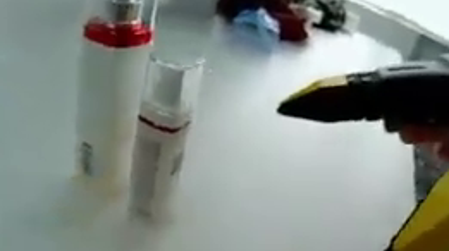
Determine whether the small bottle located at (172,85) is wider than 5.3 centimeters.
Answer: no
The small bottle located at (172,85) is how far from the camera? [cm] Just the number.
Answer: 20.4
